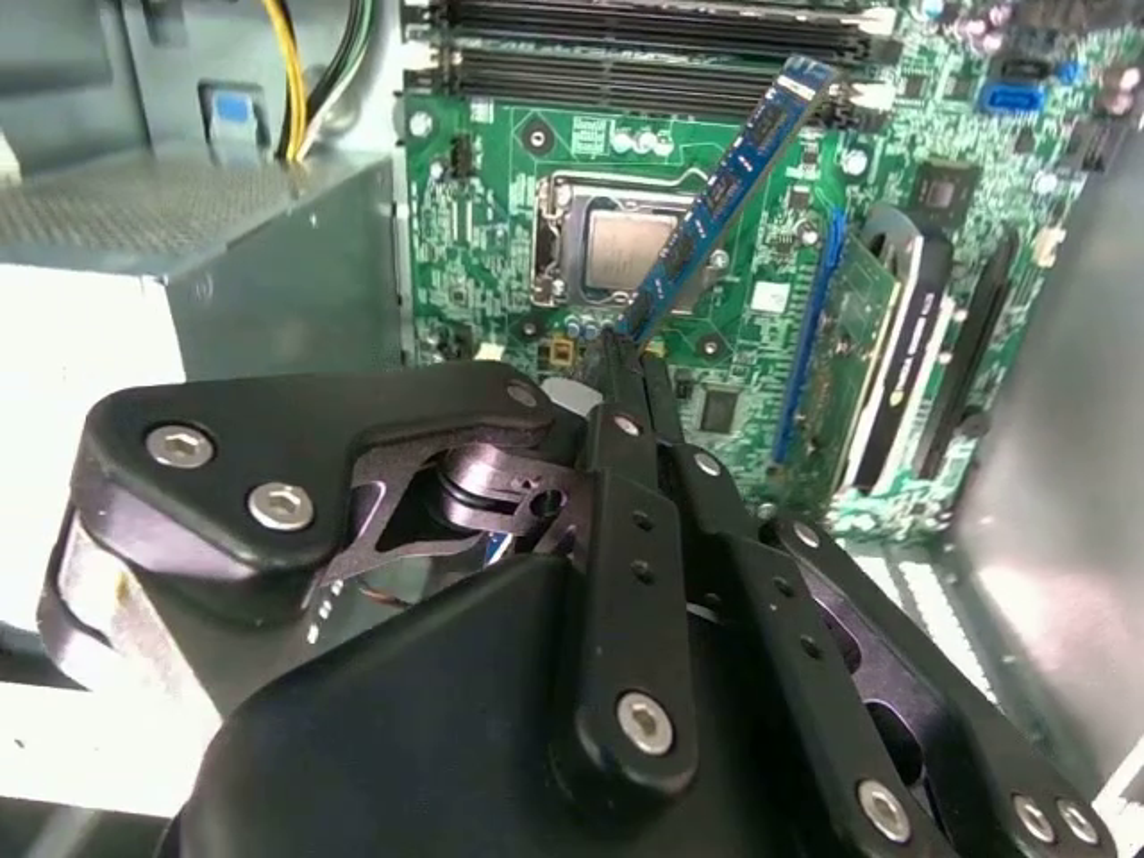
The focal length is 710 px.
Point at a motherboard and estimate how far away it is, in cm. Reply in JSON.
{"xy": [841, 344], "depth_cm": 23.5}
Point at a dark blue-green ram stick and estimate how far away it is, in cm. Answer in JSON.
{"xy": [805, 81], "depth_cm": 17.1}
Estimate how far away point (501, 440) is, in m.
0.117
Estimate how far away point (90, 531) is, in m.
0.073
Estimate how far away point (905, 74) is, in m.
0.235
